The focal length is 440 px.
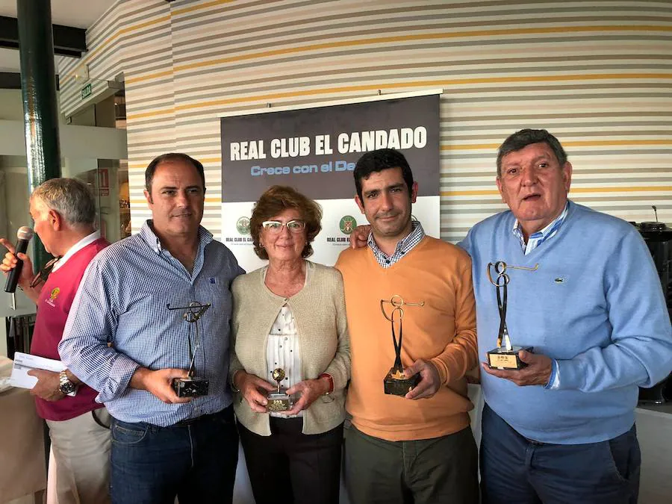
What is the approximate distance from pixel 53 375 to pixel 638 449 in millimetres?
2609

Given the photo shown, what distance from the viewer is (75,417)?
88.7 inches

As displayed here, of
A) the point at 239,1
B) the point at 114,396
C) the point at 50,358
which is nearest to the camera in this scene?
the point at 114,396

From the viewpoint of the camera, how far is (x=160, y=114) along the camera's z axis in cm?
566

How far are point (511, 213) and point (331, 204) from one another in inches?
102

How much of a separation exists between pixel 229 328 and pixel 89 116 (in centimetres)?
637

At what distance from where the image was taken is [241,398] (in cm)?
212

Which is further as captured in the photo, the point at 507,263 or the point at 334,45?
the point at 334,45

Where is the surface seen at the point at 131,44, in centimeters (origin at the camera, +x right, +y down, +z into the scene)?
(-266, -271, 577)

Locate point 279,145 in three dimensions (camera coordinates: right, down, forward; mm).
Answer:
(-589, -1108, 4625)

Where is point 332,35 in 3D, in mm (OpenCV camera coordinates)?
(-34, -2185, 4465)

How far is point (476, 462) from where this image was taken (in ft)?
6.70

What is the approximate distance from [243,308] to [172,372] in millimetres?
471

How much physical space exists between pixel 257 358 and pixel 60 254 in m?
1.31

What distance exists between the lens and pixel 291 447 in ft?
6.62

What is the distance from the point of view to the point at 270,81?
4.82 metres

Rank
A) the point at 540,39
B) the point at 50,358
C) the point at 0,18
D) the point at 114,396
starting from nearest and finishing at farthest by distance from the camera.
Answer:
the point at 114,396, the point at 50,358, the point at 540,39, the point at 0,18

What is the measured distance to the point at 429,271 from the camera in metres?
2.02

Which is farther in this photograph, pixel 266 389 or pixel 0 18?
pixel 0 18

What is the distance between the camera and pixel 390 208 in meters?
2.01

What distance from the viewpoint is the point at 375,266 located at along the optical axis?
2.07 metres

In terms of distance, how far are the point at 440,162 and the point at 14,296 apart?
175 inches

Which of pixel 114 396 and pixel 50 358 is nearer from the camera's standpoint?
pixel 114 396
